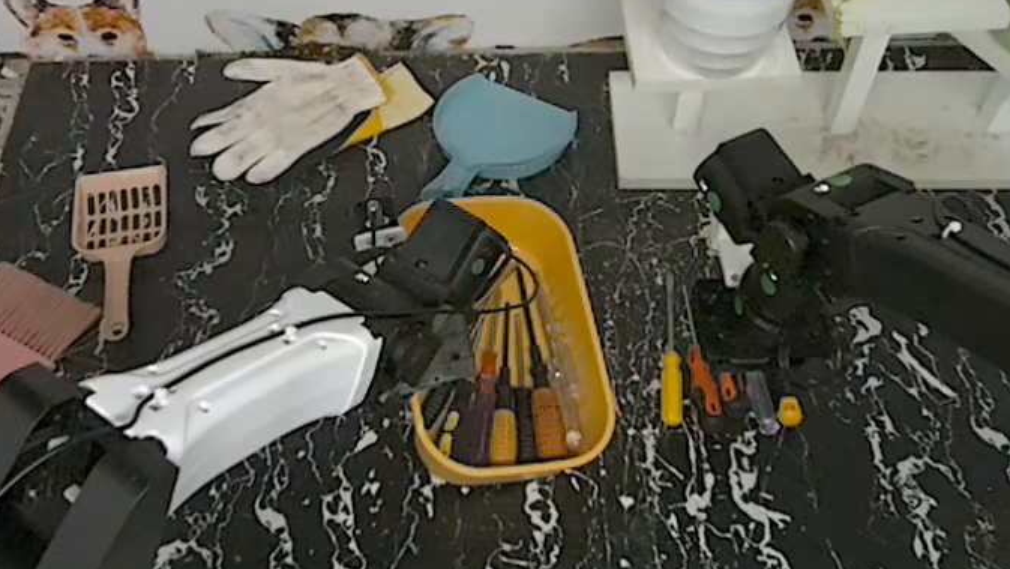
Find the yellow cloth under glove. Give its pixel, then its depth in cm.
(404, 99), 118.9 cm
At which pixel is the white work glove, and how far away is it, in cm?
(258, 134), 113.9 cm
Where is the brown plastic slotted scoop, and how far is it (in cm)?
(114, 215), 110.6 cm
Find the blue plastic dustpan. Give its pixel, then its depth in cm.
(491, 132), 117.7 cm
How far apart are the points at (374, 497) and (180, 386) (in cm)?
42.6
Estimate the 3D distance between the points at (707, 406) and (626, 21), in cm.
35.7
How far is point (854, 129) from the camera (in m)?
1.144
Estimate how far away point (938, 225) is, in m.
0.645
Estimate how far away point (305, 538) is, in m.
0.898
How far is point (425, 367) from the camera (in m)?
0.700
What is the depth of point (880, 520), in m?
0.906
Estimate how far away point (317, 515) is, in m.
0.912
